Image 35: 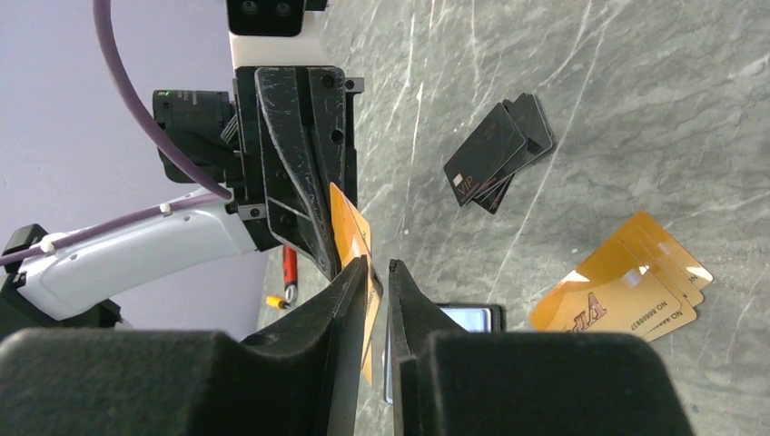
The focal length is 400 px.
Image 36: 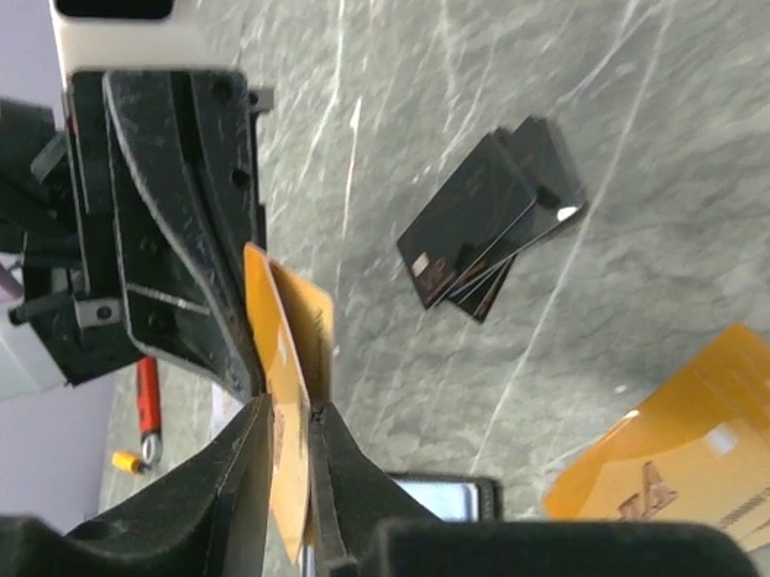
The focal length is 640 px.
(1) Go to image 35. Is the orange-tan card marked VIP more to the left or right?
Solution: Right
